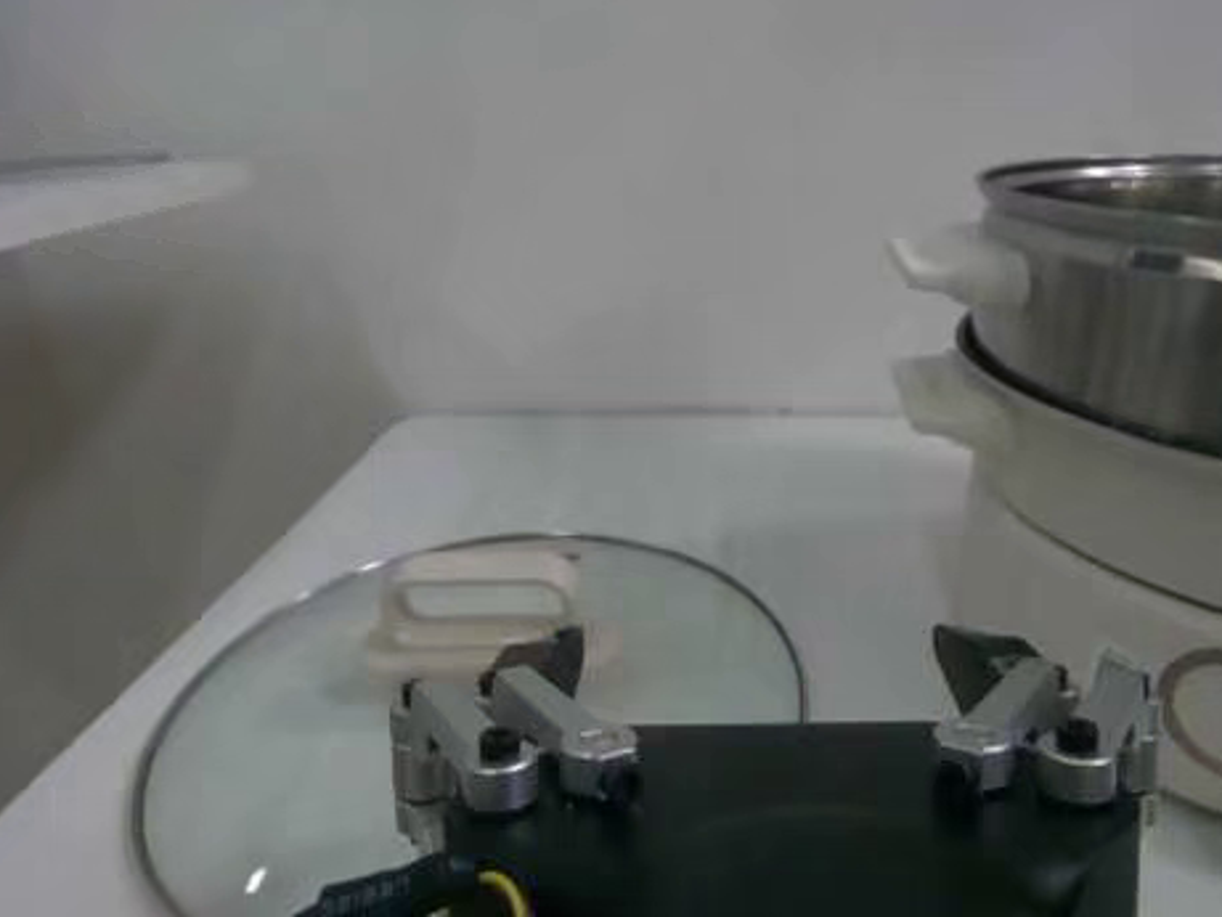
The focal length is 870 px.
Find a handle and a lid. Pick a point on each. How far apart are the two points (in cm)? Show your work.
Handle: pixel (963, 266), depth ≈ 33.7 cm
Lid: pixel (263, 809), depth ≈ 33.6 cm
Difference in the image plane ≈ 34.4 cm
Depth difference = 33.7 - 33.6 = 0.1 cm
Distance = √(difference in the image plane² + depth difference²) = √(34.4² + 0.1²) = 34.4 cm
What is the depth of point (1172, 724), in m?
0.314
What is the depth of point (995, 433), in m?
0.352
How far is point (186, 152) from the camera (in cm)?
66.4
